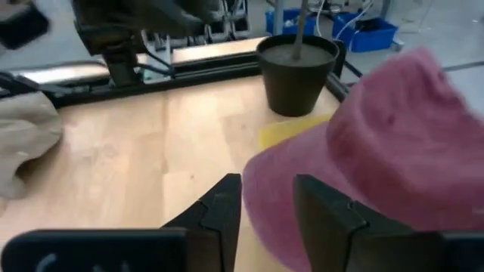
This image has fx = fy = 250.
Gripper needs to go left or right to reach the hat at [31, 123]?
Left, I think.
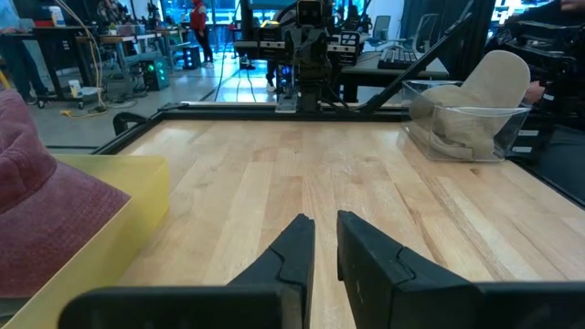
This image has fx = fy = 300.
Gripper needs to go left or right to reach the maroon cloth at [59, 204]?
Left, I think.
